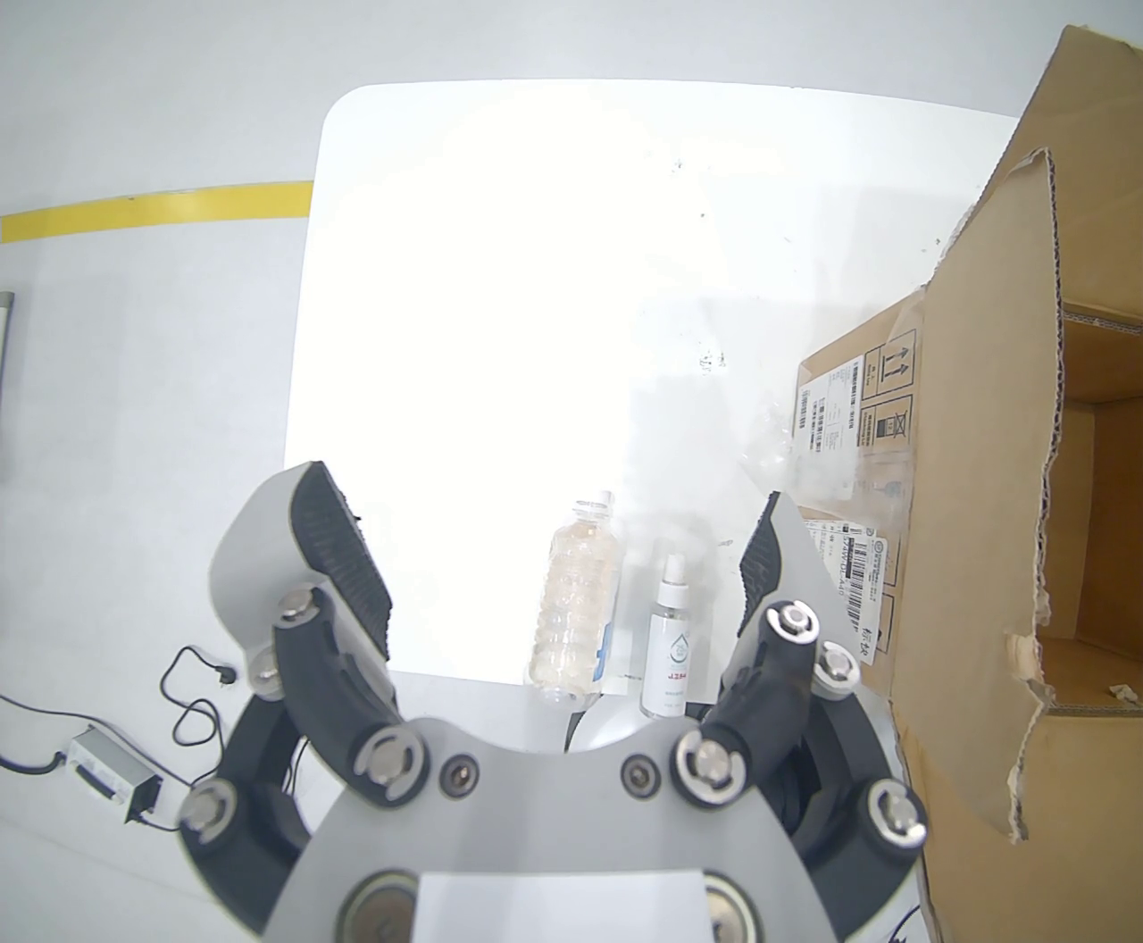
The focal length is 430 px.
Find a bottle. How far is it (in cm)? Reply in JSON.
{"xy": [581, 584], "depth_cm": 35.5}
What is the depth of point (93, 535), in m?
1.089
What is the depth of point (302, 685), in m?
0.070
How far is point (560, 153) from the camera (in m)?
0.404
